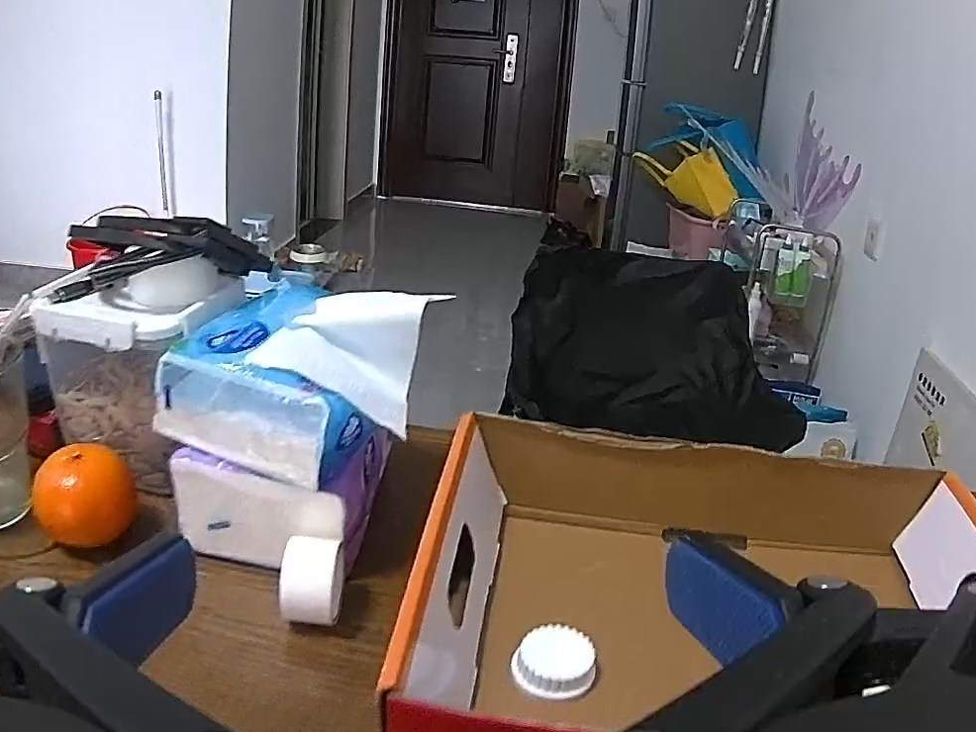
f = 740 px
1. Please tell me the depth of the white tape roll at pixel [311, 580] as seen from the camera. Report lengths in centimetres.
34.7 cm.
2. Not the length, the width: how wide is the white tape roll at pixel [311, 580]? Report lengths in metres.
0.032 m.
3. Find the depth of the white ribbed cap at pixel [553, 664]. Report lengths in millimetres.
329 mm.
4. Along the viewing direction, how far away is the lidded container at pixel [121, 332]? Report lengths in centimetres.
39.7 cm.
